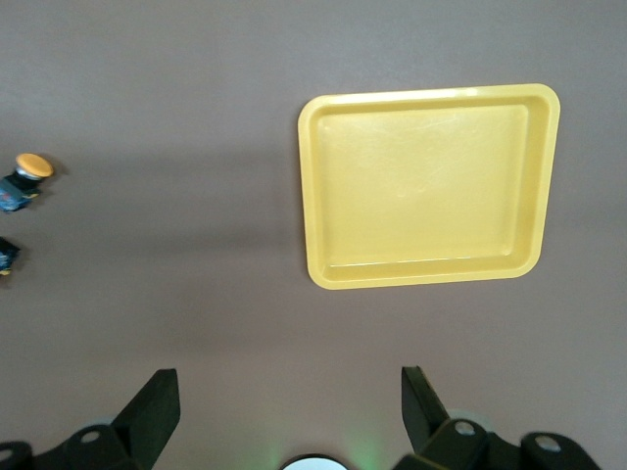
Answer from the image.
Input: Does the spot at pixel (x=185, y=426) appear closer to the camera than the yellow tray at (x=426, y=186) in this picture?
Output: No.
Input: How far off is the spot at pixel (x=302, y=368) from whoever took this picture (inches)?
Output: 24.4 in.
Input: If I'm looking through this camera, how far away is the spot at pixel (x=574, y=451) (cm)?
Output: 9.3 cm.
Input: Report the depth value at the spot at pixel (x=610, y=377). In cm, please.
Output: 64.3 cm.
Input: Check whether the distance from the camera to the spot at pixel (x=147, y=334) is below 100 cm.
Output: Yes.
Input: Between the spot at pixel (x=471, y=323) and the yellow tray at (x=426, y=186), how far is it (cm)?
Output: 23.9 cm.
